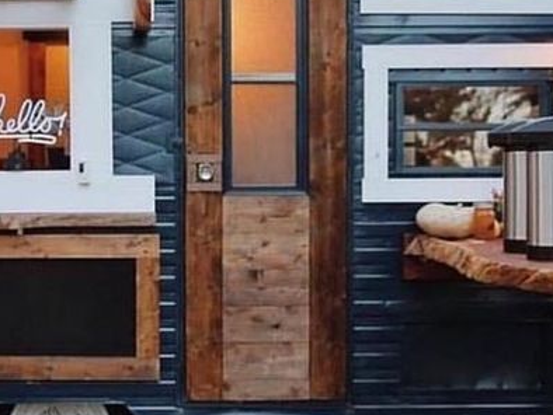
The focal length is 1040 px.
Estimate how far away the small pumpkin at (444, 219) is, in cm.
409.4
